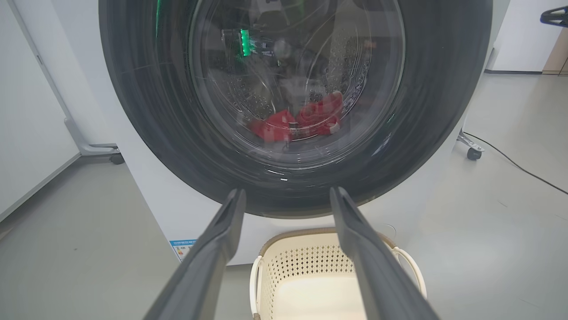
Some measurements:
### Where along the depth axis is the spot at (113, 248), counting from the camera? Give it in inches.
About 22.7 inches.

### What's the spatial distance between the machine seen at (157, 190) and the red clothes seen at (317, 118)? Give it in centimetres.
About 30.9 centimetres.

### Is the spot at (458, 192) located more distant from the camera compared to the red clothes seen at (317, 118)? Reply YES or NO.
YES.

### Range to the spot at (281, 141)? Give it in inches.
About 15.8 inches.

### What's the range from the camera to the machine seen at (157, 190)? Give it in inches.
About 14.4 inches.

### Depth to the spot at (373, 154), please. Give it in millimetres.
About 322 millimetres.

